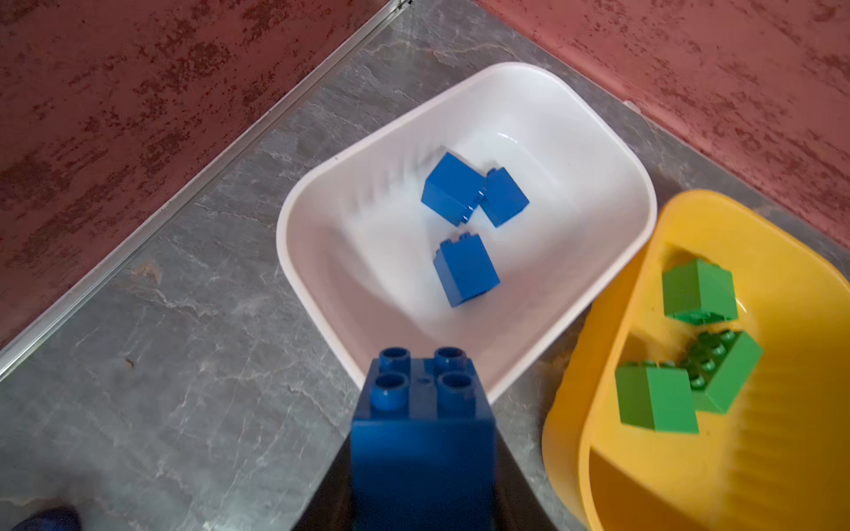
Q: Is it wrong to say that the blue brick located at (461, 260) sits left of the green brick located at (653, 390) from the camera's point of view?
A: no
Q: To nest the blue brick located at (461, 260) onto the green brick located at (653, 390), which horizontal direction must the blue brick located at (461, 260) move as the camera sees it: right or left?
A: right
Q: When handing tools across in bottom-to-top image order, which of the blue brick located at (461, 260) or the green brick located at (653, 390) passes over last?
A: the blue brick
